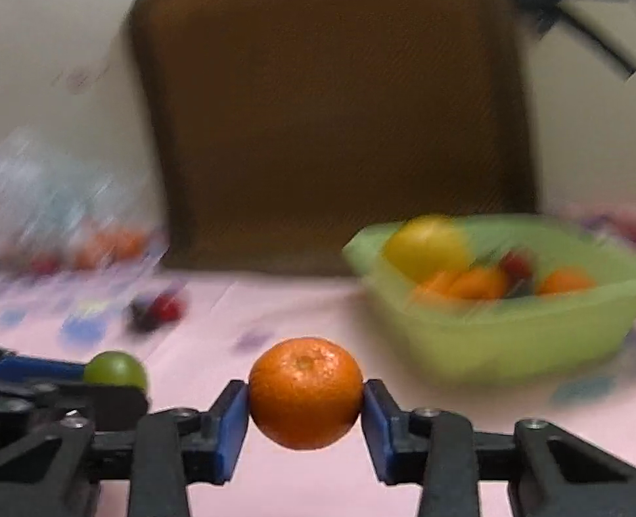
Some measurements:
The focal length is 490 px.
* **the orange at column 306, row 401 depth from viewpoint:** 13.2 cm
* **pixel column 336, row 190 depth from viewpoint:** 46.5 cm
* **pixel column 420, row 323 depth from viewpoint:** 23.8 cm
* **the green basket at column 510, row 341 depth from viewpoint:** 22.7 cm
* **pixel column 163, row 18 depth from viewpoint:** 45.3 cm
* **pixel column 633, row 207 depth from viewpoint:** 40.1 cm
